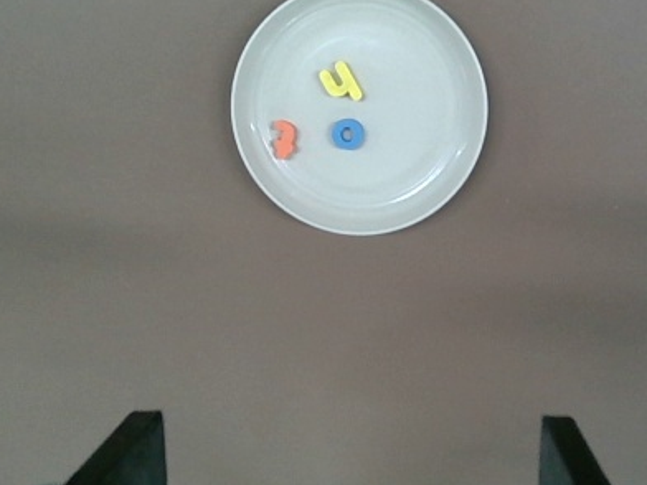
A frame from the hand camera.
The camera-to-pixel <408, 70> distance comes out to 49.3 cm.
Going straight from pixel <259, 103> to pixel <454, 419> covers 32.7 cm.
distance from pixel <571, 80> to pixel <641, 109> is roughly 6.2 cm
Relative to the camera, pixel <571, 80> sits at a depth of 48.1 cm.
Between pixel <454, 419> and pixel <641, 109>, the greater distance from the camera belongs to pixel <454, 419>.
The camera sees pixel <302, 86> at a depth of 50.7 cm.
